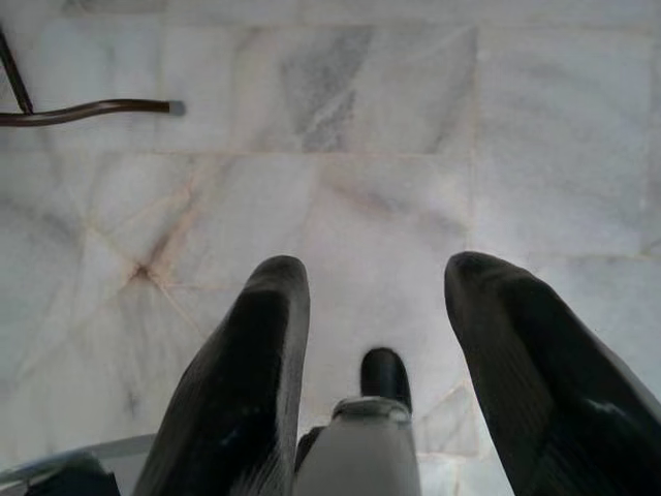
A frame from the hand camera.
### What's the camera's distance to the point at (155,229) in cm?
approximately 74.8 cm

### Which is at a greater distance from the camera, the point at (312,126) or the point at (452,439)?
the point at (312,126)

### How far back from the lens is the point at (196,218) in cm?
approximately 73.9 cm

